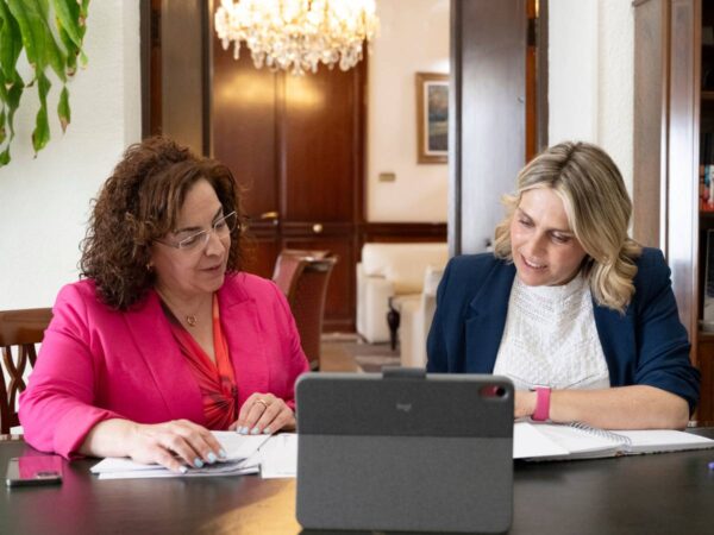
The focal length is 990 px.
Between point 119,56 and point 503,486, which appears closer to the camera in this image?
point 503,486

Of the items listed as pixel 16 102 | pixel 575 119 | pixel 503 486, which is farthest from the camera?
pixel 575 119

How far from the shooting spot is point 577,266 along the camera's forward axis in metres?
2.19

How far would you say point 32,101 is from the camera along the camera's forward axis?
3.38 meters

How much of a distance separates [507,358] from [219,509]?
0.96 meters

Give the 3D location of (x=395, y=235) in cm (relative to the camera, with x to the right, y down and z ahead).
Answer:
(38, -31, 961)

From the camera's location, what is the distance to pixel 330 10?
298 inches

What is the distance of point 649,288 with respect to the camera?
7.16ft

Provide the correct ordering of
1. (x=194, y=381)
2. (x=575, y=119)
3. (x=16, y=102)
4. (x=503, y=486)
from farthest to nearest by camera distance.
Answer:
1. (x=575, y=119)
2. (x=16, y=102)
3. (x=194, y=381)
4. (x=503, y=486)

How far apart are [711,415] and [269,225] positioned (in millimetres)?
6356

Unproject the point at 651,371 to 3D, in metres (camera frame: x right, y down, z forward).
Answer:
(0.62, 0.22, 2.06)

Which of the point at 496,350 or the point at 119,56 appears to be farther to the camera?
the point at 119,56

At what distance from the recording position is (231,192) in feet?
7.09

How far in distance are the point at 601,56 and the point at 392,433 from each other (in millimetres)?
2868

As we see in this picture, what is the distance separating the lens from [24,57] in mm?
3336

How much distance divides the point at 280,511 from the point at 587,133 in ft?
8.96

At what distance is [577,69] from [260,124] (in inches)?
236

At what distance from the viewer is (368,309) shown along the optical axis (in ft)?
28.6

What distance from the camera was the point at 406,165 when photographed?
9641 mm

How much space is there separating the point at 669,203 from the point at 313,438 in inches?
101

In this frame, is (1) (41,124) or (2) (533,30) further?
(2) (533,30)

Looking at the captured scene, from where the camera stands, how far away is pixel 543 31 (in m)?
3.95

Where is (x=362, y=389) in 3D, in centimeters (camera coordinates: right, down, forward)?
(1, 15, 118)
